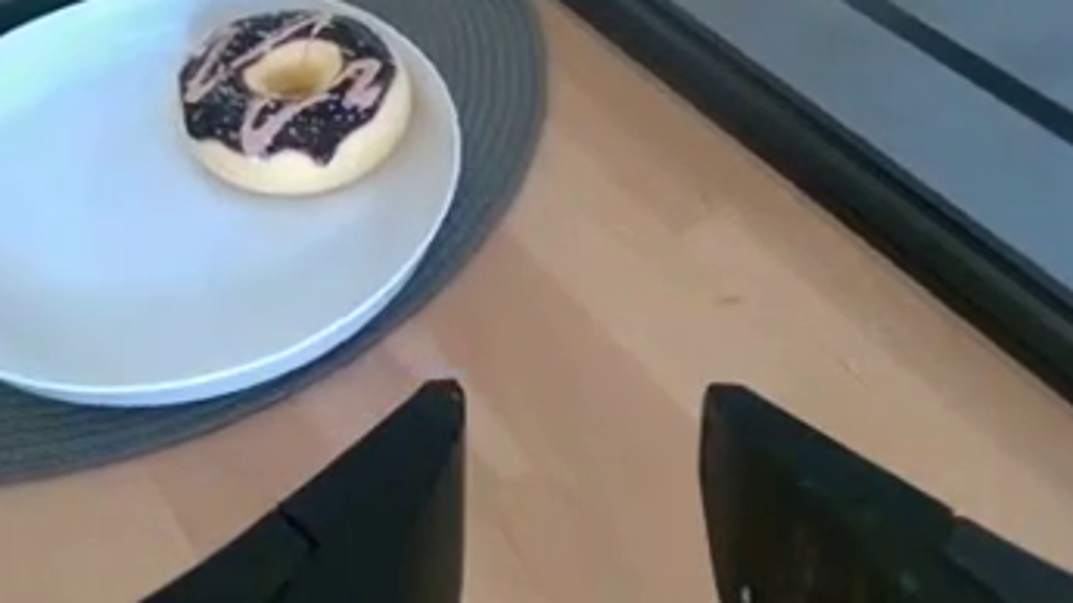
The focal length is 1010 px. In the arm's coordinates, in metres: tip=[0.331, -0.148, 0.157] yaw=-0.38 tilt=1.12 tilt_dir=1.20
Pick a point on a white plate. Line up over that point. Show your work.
White plate: at (129, 284)
Where the gripper would land: below the picture
Gap right in the picture ≈ -0.134 m
Gap up in the picture ≈ 0.163 m
Picture right, in the arm's axes = (cos(yaw), sin(yaw)) = (cos(-0.38), sin(-0.38)) = (0.929, -0.371)
Picture up, in the arm's axes = (-sin(yaw), cos(yaw)) = (0.371, 0.929)
Move = gap right × picture right + gap up × picture up = -0.134 × (0.929, -0.371) + 0.163 × (0.371, 0.929) = (-0.064, 0.201) m
Target = tip + move = (0.331, -0.148) + (-0.064, 0.201) = (0.267, 0.053) m
Distance to move = √((-0.064)² + 0.201²) = 0.211 m
Lined up before the move (within 0.02 m)? 0.211 ≥ 0.02, so no
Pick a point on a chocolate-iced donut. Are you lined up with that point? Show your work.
Chocolate-iced donut: at (293, 79)
Where the gripper would land: below the picture
Gap right in the picture ≈ -0.087 m
Gap up in the picture ≈ 0.236 m
Picture right, in the arm's axes = (cos(yaw), sin(yaw)) = (cos(-0.38), sin(-0.38)) = (0.929, -0.371)
Picture up, in the arm's axes = (-sin(yaw), cos(yaw)) = (0.371, 0.929)
Move = gap right × picture right + gap up × picture up = -0.087 × (0.929, -0.371) + 0.236 × (0.371, 0.929) = (0.007, 0.252) m
Target = tip + move = (0.331, -0.148) + (0.007, 0.252) = (0.338, 0.104) m
Distance to move = √(0.007² + 0.252²) = 0.252 m
Lined up (within 0.02 m)? 0.252 ≥ 0.02, so no
